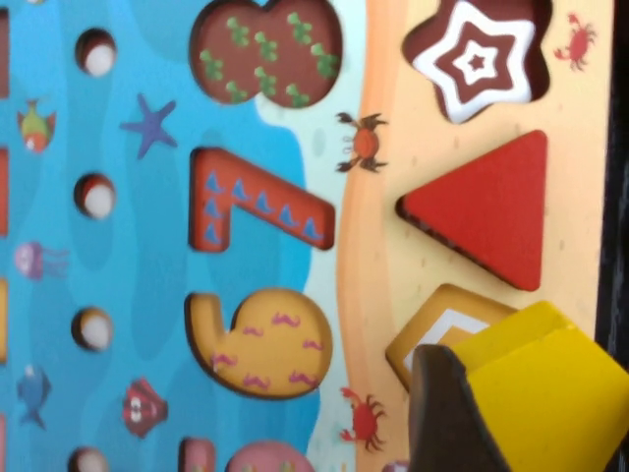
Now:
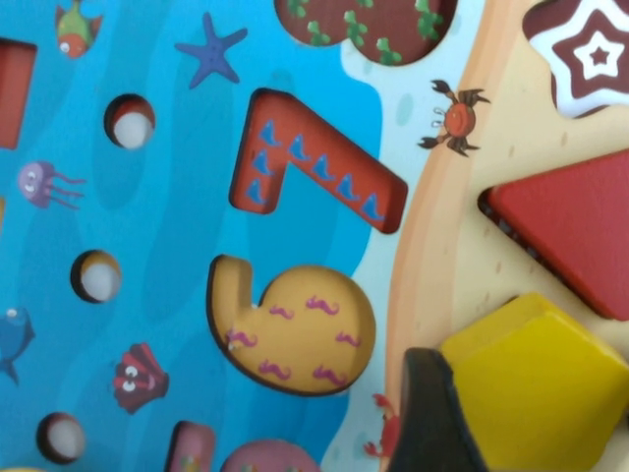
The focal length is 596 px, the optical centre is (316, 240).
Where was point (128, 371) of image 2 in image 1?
[133, 403]
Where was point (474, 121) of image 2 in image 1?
[378, 142]
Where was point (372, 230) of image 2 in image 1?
[313, 249]
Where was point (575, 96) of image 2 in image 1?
[462, 102]
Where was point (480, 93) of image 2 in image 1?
[378, 117]
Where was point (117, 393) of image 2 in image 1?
[127, 423]
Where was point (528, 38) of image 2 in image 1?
[409, 62]
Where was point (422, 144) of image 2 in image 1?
[339, 169]
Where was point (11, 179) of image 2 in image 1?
[8, 262]
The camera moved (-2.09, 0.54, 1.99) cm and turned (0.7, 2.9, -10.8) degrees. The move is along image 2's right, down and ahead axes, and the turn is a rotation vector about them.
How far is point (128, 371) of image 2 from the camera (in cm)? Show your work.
Same point in image 1: (133, 403)
Lens distortion: small
With the camera's turn undone = (133, 403) rotated by (-0.7, -2.9, 10.8) degrees = (70, 373)
Shift in x = 70 - 128 = -58 px
Pixels from centre = 70 - 316 = -246 px
Depth = (focal length * move right - pixels from centre * move ahead) / shift = (596 * (-2.09) - (-246) * 1.99) / (-58) = (-1245.64 - (-489.54)) / (-58) = -756.1 / (-58) = 13.0 cm
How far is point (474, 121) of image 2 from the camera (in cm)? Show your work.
Same point in image 1: (378, 142)
Lens distortion: small
With the camera's turn undone = (378, 142) rotated by (-0.7, -2.9, 10.8) degrees = (364, 160)
Shift in x = 364 - 474 = -110 px
Pixels from centre = 364 - 316 = 48 px
Depth = (focal length * move right - pixels from centre * move ahead) / shift = (596 * (-2.09) - 48 * 1.99) / (-110) = (-1245.64 - 95.52) / (-110) = -1341.16 / (-110) = 12.2 cm
